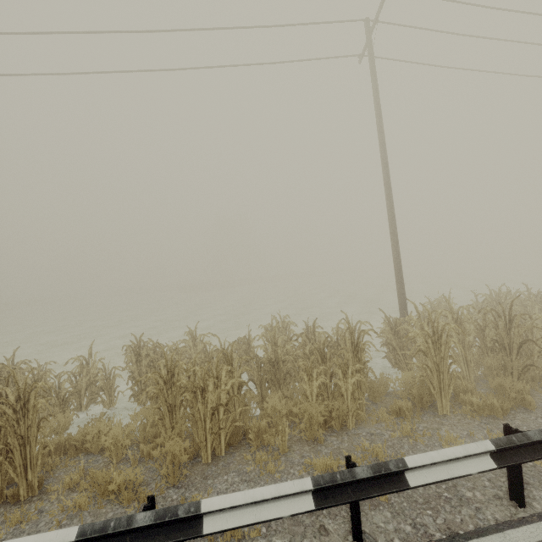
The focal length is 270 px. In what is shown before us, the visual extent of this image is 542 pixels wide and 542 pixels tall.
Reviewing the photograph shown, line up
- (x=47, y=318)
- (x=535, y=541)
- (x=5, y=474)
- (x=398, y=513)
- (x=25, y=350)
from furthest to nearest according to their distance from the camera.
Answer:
(x=47, y=318)
(x=25, y=350)
(x=5, y=474)
(x=398, y=513)
(x=535, y=541)

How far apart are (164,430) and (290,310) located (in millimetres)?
18676

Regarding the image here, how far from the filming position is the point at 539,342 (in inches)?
236

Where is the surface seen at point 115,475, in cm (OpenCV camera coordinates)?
(-217, 285, 378)

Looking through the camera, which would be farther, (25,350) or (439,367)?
(25,350)

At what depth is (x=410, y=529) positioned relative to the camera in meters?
3.01

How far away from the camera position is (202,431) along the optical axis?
175 inches

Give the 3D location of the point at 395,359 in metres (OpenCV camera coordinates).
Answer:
(3.27, 2.31, 7.09)

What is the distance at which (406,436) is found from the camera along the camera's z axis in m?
4.61

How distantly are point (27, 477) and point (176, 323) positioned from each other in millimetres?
19126

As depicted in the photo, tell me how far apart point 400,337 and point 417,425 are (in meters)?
3.18

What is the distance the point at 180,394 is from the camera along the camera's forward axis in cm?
496

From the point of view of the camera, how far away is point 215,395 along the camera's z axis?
449cm

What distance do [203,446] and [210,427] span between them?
284 mm

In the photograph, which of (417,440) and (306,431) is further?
(306,431)

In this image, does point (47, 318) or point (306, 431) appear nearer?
point (306, 431)

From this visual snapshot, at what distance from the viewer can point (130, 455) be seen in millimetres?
4457

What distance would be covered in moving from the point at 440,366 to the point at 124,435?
5956mm

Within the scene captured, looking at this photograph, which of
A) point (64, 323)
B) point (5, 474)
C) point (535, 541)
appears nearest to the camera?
point (535, 541)

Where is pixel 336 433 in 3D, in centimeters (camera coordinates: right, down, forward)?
(118, 292, 489)

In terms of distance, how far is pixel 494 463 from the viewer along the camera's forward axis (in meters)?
2.86
